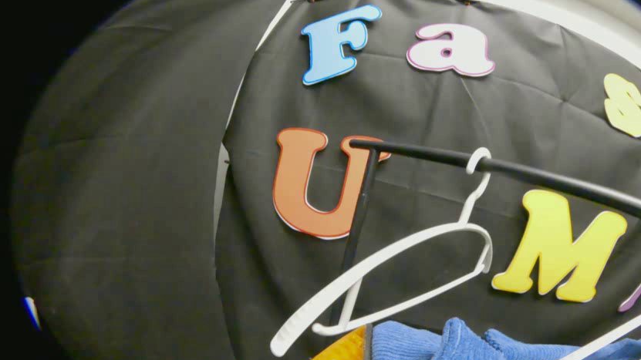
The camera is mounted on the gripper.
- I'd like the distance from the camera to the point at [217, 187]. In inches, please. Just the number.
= 26.7
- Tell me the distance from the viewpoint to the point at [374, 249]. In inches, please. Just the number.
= 19.4
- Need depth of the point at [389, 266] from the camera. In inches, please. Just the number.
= 18.5
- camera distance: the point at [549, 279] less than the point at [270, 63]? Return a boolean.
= true
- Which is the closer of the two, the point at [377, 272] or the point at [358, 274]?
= point at [358, 274]
